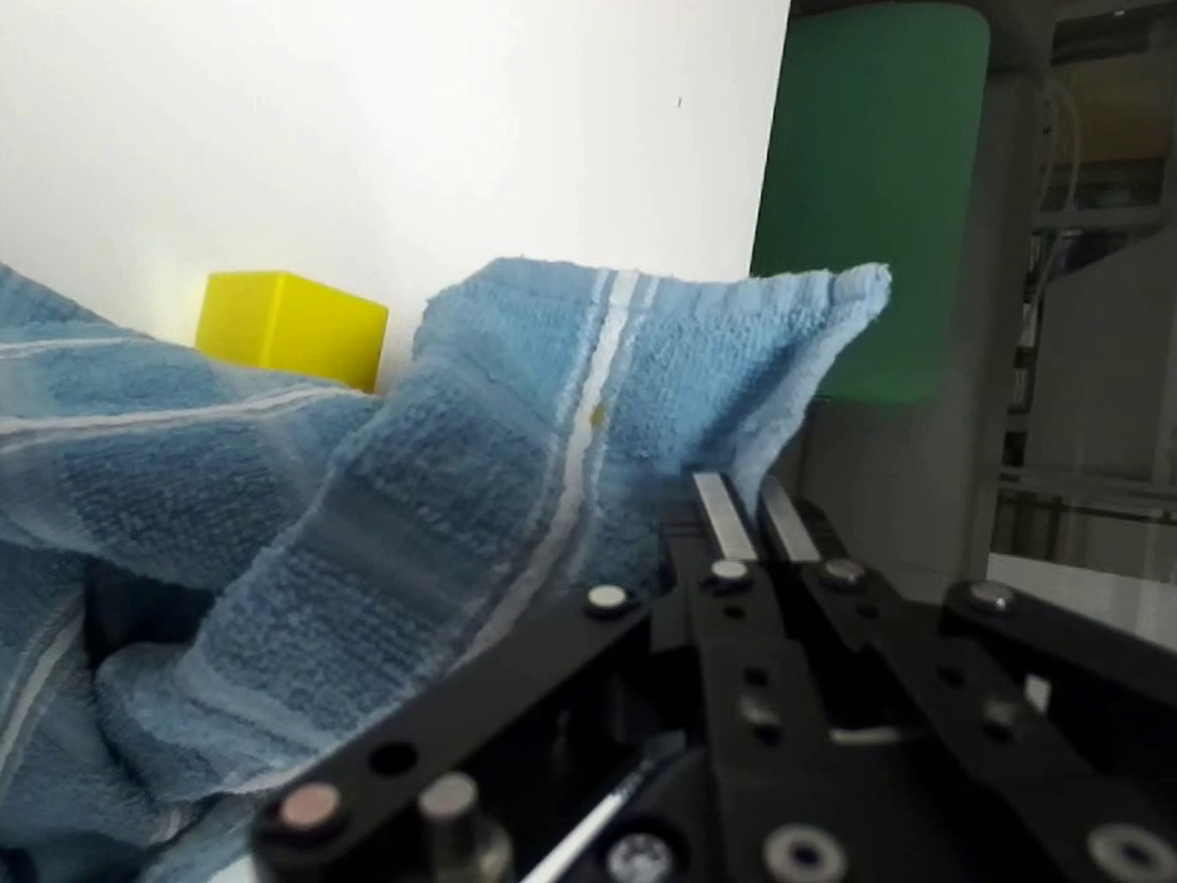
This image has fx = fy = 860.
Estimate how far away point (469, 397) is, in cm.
17.2
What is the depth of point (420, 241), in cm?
40.0
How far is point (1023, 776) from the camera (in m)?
0.079
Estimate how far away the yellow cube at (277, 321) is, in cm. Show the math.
Physical span ≈ 6.7 cm
Opposite edges: (202, 306), (382, 343)
Span in pixels = √((382 − 202)² + (343 − 306)²) = 184 px
Depth = focal length × physical span / span in pixels = 860 × 6.7 / 184 = 31.3 cm
